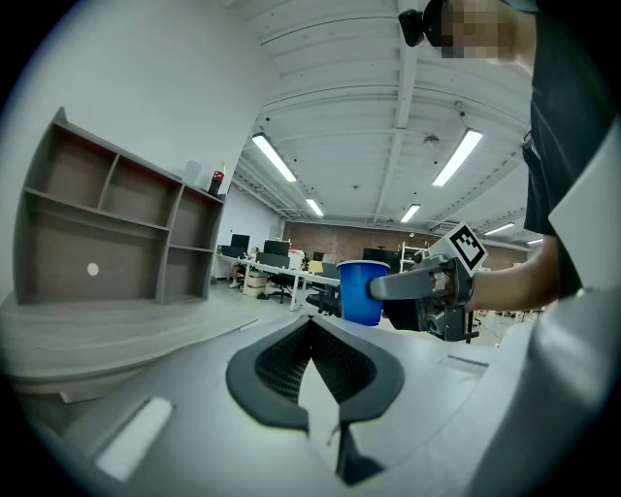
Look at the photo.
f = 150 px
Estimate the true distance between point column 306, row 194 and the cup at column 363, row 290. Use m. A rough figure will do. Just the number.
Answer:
4.0
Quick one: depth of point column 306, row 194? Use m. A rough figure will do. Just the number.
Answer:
3.9
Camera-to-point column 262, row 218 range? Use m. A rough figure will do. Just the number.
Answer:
4.8
